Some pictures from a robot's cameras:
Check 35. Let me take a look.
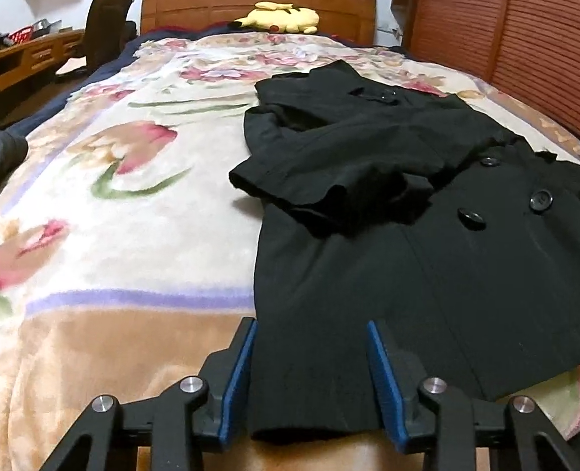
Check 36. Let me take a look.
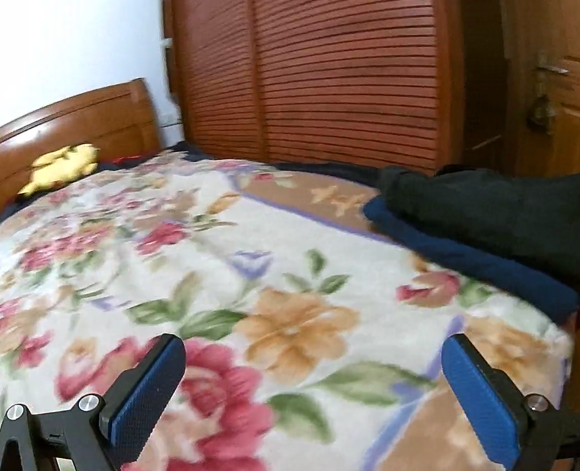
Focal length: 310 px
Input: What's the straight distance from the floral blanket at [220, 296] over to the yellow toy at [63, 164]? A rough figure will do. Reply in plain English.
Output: My estimate is 1.34 m.
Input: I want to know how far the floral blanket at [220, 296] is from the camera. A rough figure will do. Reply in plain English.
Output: Approximately 0.43 m.
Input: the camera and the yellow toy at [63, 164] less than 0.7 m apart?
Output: No
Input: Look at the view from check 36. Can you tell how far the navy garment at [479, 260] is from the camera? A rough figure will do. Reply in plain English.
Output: Its depth is about 0.33 m.
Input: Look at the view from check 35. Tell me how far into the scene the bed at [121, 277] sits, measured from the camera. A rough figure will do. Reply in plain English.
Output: About 0.15 m.
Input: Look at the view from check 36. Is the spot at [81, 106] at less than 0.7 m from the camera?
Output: No
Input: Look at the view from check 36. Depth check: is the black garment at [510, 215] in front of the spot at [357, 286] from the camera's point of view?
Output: Yes
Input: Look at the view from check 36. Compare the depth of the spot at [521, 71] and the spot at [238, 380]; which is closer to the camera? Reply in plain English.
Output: the spot at [238, 380]
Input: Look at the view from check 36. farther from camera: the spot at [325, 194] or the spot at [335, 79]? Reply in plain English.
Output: The spot at [335, 79] is the farther one.
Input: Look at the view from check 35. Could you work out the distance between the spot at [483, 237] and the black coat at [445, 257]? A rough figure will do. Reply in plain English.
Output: Approximately 0.04 m.
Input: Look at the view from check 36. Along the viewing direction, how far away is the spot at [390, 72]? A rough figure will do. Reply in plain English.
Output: I'd say 0.61 m.
